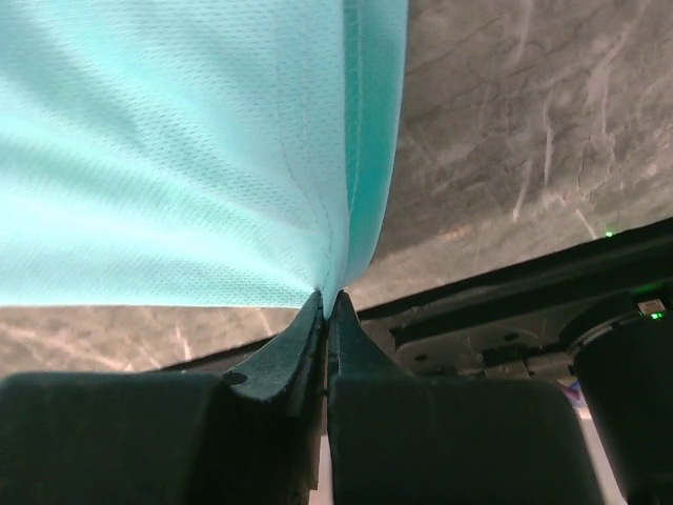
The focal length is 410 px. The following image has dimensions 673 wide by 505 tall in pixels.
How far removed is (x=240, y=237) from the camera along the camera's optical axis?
13.8cm

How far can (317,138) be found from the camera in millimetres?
112

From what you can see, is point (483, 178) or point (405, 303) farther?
point (405, 303)

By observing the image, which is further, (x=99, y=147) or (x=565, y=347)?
(x=565, y=347)

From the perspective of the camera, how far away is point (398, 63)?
0.320ft

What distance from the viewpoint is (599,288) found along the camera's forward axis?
15.5 cm

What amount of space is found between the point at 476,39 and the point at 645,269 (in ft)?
0.368

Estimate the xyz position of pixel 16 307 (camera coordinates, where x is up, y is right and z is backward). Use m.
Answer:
(-0.025, -0.146, -0.181)

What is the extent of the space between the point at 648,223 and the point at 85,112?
0.575ft

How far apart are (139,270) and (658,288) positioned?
0.190 metres

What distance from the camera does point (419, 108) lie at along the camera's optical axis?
108 mm

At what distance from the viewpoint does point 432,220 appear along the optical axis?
0.138 m

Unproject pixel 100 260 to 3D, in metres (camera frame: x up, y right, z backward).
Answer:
(-0.004, -0.090, -0.152)

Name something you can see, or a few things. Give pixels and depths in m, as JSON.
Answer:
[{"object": "cloth", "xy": [158, 158], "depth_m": 0.116}]

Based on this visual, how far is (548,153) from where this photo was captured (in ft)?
0.386

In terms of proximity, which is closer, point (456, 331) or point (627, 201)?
point (627, 201)

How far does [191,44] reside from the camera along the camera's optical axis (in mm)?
95

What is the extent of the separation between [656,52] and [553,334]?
11.6 cm
